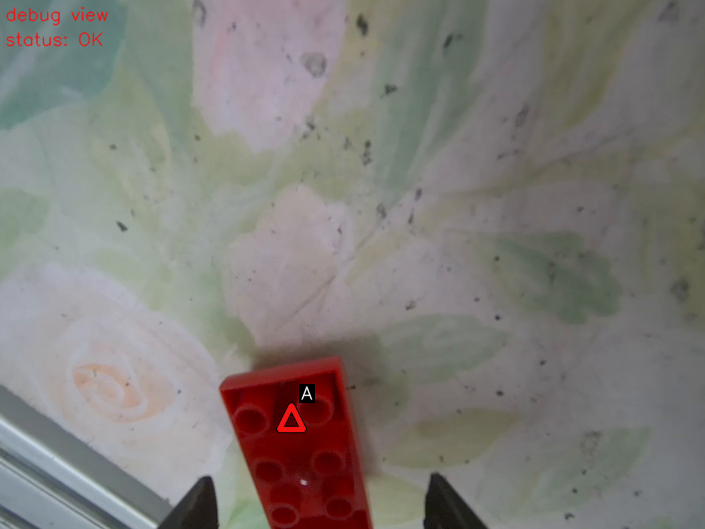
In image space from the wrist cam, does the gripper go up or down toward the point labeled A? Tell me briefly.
Up from the camera's view.
